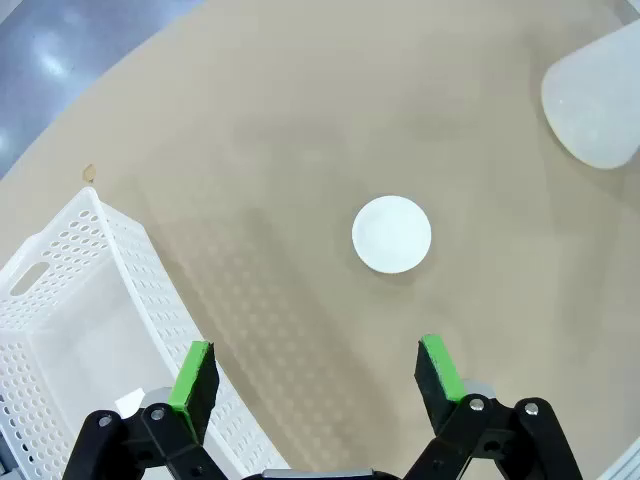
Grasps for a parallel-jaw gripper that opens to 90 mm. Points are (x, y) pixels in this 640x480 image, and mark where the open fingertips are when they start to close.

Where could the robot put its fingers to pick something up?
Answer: [[356, 193], [421, 281]]

